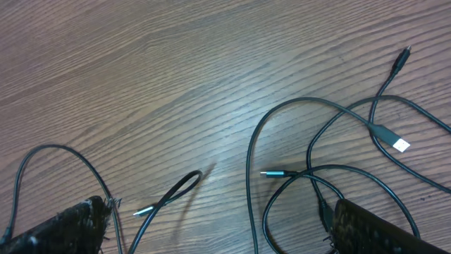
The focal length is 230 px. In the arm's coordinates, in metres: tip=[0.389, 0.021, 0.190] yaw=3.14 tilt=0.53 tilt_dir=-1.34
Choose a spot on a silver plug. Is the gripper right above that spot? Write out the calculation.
Silver plug: pixel (271, 173)
Going straight down, the gripper lands at: (245, 167)
Offset right in the picture ≈ 0.031 m
Offset up in the picture ≈ -0.006 m
Picture right, in the arm's axes = (cos(yaw), sin(yaw)) = (cos(3.14), sin(3.14)) = (-1.000, 0.002)
Picture up, in the arm's axes = (-sin(yaw), cos(yaw)) = (-0.002, -1.000)
Move = offset right * picture right + offset up * picture up = 0.031 * (-1.000, 0.002) + (-0.006) * (-0.002, -1.000) = (-0.031, 0.006) m
Goal = tip + move = (0.389, 0.021) + (-0.031, 0.006) = (0.358, 0.027) m
Distance to move = sqrt((-0.031)^2 + 0.006^2) = 0.032 m
Lined up (within 0.02 m)? 0.032 >= 0.02, so no
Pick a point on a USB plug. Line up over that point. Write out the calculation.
USB plug: pixel (397, 144)
Going straight down, the gripper lands at: (245, 167)
Offset right in the picture ≈ 0.170 m
Offset up in the picture ≈ 0.028 m
Picture right, in the arm's axes = (cos(yaw), sin(yaw)) = (cos(3.14), sin(3.14)) = (-1.000, 0.002)
Picture up, in the arm's axes = (-sin(yaw), cos(yaw)) = (-0.002, -1.000)
Move = offset right * picture right + offset up * picture up = 0.170 * (-1.000, 0.002) + 0.028 * (-0.002, -1.000) = (-0.170, -0.028) m
Goal = tip + move = (0.389, 0.021) + (-0.170, -0.028) = (0.219, -0.007) m
Distance to move = sqrt((-0.170)^2 + (-0.028)^2) = 0.172 m
Lined up before moving (within 0.02 m)? 0.172 >= 0.02, so no
